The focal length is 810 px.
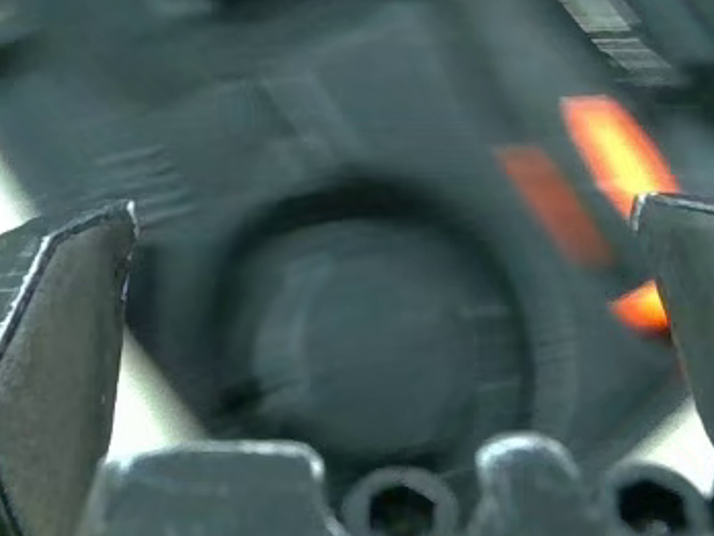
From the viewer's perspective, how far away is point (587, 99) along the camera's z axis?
0.154 metres

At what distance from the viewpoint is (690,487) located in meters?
0.054

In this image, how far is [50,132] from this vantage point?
0.422 feet

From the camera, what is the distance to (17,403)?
6.4 centimetres

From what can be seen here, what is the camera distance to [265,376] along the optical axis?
120mm

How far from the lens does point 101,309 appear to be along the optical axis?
8.8 centimetres

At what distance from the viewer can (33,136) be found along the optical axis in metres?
0.128

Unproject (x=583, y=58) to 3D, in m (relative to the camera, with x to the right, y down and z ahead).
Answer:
(0.045, -0.041, 0.158)

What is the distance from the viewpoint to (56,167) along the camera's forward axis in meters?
0.126

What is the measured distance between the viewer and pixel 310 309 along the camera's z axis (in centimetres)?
12.5
